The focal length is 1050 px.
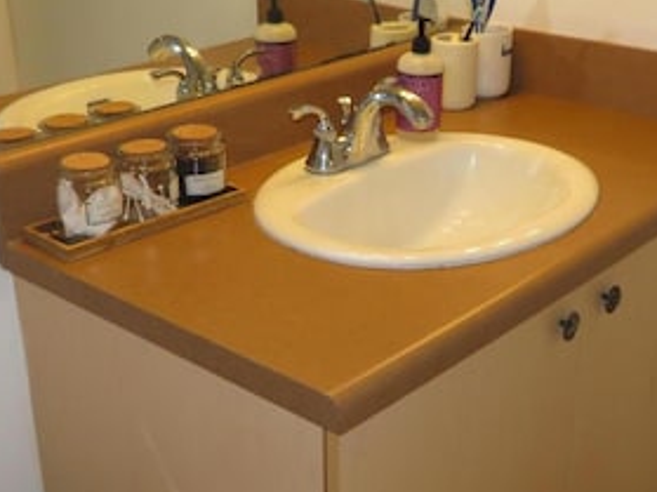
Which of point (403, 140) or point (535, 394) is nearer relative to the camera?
point (535, 394)

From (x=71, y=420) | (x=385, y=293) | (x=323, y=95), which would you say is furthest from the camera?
(x=323, y=95)

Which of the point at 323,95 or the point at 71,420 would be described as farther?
the point at 323,95

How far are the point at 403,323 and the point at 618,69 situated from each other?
862mm

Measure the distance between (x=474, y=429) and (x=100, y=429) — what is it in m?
0.46

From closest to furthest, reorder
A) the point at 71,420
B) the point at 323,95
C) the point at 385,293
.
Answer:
the point at 385,293 → the point at 71,420 → the point at 323,95

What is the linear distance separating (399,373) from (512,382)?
249 mm

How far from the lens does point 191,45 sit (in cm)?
149

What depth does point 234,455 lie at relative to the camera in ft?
3.61

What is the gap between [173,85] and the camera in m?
1.46

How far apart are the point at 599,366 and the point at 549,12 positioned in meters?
0.69

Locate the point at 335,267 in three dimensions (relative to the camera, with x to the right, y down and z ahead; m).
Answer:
(0.01, 0.02, 1.20)

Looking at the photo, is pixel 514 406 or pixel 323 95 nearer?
pixel 514 406

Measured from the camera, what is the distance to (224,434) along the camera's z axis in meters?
1.10

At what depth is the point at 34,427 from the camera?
4.72 ft

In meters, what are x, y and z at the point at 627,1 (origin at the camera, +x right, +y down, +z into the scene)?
(0.49, -0.40, 1.69)

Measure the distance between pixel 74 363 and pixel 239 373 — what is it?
344 millimetres

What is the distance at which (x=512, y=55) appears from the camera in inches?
72.0

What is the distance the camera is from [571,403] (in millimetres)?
1345

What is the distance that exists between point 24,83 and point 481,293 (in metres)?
0.62

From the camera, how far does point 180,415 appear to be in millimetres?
1150

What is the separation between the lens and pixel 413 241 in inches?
59.9

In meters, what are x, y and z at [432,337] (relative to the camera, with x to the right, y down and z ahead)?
(0.10, 0.09, 1.04)
